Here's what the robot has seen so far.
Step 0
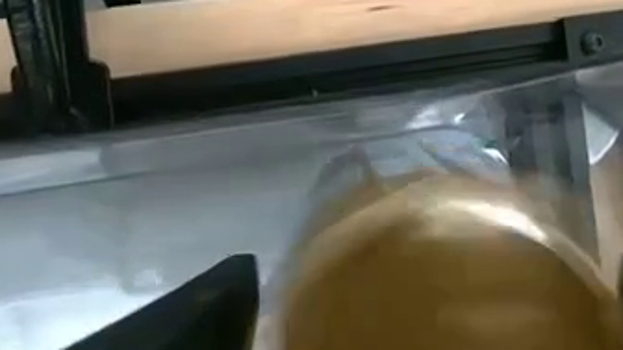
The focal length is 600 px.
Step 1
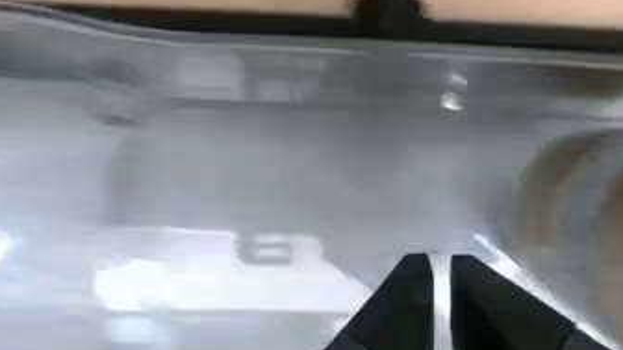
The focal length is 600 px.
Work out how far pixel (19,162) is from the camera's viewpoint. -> 22.9 cm
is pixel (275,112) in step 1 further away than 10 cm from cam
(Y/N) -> Y
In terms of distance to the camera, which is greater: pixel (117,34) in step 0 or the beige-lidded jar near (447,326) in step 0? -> Pixel (117,34) in step 0
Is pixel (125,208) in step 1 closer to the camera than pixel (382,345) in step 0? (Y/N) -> N
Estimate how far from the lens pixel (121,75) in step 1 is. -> 21.9 cm
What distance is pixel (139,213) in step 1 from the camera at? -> 22.4 cm
